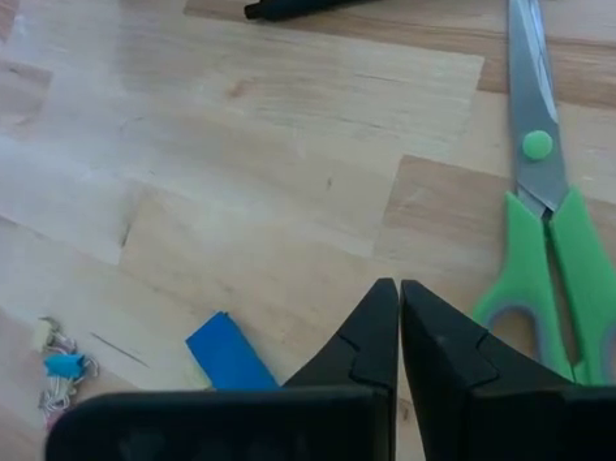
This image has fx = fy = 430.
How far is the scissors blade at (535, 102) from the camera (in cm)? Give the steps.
Physical size ≈ 1.5 cm
Opposite edges: (509, 106), (553, 100)
Apparent size = √((553 − 509)² + (106 − 100)²) = 44 px
Depth = focal length × physical size ÷ apparent size = 430 × 1.5 ÷ 44 = 14.7 cm
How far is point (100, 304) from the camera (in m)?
0.208
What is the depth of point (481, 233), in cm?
15.4
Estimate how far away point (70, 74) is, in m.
0.233
